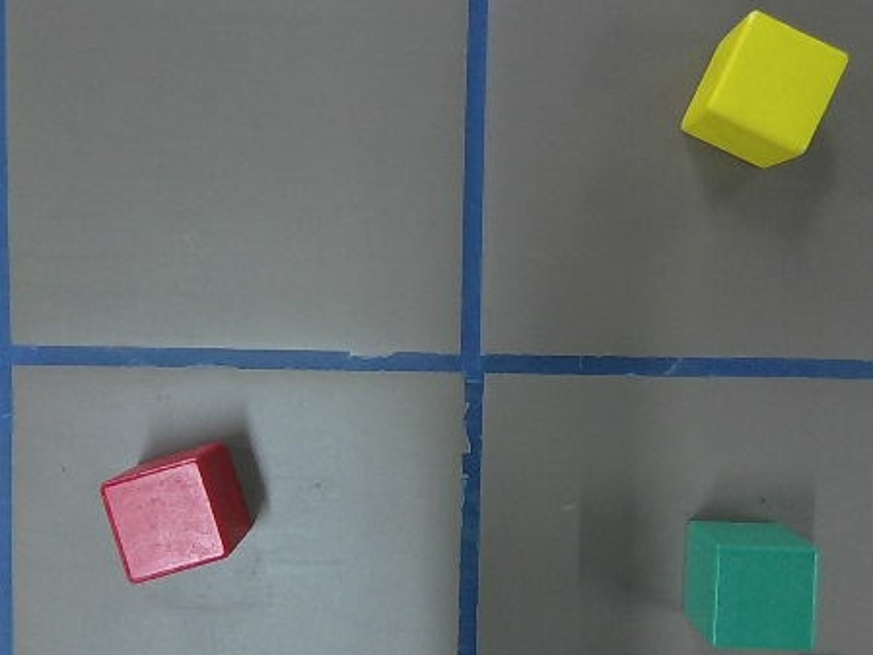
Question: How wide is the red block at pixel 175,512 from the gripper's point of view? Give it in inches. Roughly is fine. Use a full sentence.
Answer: The red block at pixel 175,512 measures 3 in across.

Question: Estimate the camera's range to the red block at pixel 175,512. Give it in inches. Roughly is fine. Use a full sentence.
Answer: Relative to the camera, the red block at pixel 175,512 sits at a depth of 16 in.

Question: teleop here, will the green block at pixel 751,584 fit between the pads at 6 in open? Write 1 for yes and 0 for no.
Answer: 1

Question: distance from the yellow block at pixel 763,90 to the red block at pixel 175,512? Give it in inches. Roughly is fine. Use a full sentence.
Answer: From the yellow block at pixel 763,90 to the red block at pixel 175,512 it is 13 in.

